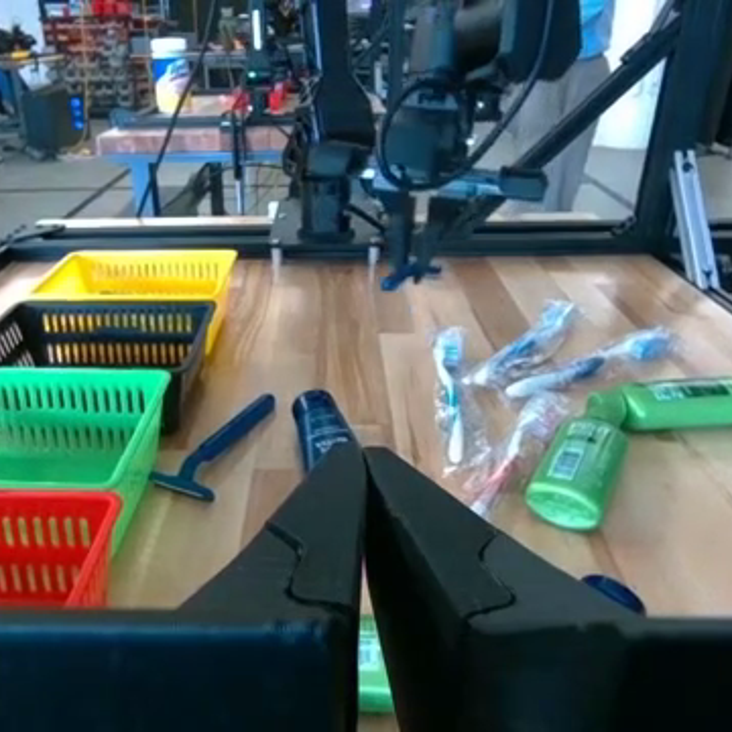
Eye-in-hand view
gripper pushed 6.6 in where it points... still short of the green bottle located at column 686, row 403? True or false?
true
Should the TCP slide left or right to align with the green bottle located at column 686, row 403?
right
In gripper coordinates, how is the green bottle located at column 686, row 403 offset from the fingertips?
9.0 in to the right, 4.0 in down and 11.0 in forward
